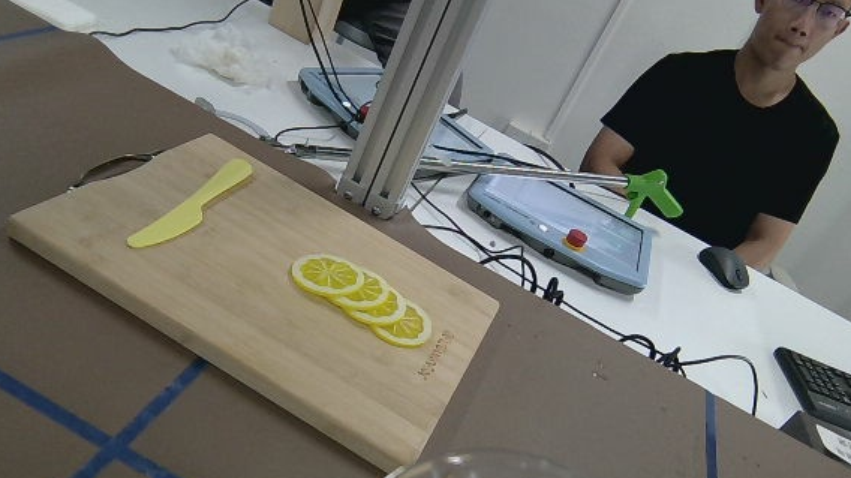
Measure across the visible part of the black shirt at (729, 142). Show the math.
Physical size ≈ 47.6 cm
Opposite edges: (658, 62), (797, 219)
Size in the image = √((797 - 658)² + (219 - 62)²) = 210 px
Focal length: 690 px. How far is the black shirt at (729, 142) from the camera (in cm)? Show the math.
Distance from the camera = focal length × physical size / size in the image = 690 × 47.6 / 210 = 156.4 cm
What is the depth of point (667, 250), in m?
1.235
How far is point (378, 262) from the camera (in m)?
0.621
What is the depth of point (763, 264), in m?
1.580
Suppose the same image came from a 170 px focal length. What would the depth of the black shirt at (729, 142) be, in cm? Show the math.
Distance from the camera = focal length × physical size / size in the image = 170 × 47.6 / 210 = 38.5 cm
